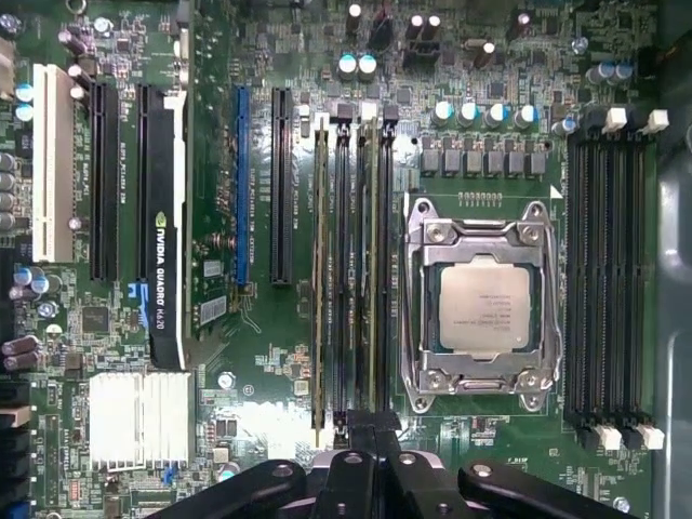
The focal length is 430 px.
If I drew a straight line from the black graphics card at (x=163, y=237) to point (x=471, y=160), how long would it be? 0.140 m
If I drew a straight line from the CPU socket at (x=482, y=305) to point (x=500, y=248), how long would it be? 0.028 m
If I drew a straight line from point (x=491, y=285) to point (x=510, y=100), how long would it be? 0.092 m
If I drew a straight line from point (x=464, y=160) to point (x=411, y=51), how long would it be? 0.056 m
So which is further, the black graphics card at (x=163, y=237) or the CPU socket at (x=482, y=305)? the CPU socket
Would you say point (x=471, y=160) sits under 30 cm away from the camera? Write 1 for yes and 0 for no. 1
